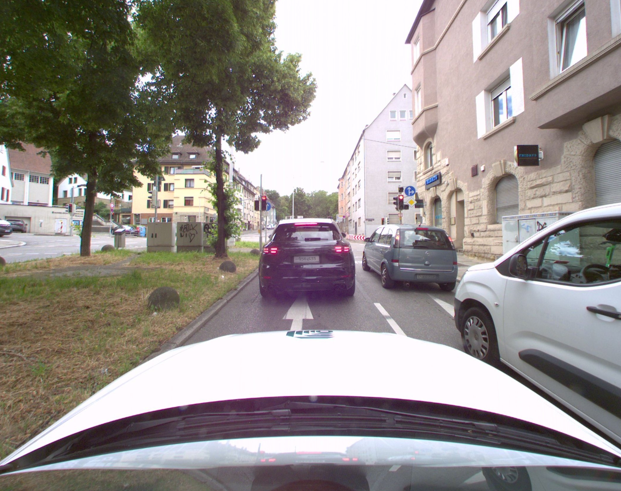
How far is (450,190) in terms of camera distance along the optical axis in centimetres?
1405

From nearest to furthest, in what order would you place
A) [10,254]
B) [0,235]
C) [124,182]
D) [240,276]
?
[240,276] < [124,182] < [10,254] < [0,235]

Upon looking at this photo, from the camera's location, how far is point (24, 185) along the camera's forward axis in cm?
4591

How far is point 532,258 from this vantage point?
2.63 meters

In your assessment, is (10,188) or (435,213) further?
(10,188)

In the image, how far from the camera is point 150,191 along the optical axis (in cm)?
1513

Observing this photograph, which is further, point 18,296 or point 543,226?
point 18,296

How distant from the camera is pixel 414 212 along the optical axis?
36129 mm

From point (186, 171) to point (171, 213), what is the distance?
843 cm

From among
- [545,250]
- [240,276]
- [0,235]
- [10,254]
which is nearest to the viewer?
[545,250]

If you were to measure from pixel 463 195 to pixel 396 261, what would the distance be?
29.1ft

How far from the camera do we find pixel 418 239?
7097 millimetres

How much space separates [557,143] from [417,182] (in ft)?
33.7

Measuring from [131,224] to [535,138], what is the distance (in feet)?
186

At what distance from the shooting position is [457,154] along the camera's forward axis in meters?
13.2

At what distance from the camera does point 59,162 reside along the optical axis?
863cm

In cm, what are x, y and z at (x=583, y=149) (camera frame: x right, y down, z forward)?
(686, -239, 713)

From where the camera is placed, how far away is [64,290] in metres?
4.58

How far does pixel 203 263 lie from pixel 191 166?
152 feet

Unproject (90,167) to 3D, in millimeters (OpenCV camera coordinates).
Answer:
(-7458, -2634, 9384)

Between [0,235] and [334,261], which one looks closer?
[334,261]

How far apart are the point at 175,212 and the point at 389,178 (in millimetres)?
33918

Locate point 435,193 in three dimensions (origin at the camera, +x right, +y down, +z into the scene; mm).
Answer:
(6815, -2852, 15591)
